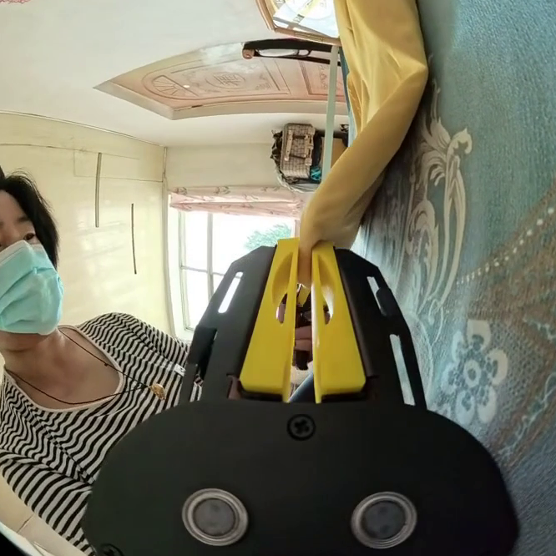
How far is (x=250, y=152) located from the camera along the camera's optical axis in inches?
111.51

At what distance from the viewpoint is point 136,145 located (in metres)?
2.617

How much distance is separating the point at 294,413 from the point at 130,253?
3677 millimetres

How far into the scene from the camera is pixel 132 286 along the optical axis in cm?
314.6

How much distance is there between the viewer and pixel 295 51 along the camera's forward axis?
801mm

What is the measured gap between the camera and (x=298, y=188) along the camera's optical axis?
93.09 inches

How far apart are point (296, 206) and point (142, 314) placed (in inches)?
114.11

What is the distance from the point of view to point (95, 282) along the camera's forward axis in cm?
251.6

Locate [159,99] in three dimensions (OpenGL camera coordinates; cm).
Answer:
(-114.0, 157.0, -159.8)

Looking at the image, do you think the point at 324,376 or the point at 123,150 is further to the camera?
the point at 123,150

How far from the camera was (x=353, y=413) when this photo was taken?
0.050m

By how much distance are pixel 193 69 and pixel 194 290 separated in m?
3.601

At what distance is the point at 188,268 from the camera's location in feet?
13.250

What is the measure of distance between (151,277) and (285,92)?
3289mm

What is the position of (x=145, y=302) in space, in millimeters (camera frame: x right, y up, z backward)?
(-2132, -439, -3475)

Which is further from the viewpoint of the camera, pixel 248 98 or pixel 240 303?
pixel 248 98

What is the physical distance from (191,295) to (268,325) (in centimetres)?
448.0

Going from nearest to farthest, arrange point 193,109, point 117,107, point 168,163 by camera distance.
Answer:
point 117,107, point 193,109, point 168,163

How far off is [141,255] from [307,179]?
8.769 ft

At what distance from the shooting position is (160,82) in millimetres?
1253

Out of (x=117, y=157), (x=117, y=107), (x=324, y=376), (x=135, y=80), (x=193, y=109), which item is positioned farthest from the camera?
(x=117, y=157)

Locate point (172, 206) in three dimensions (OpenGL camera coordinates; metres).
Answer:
(-1.701, 1.083, -3.411)
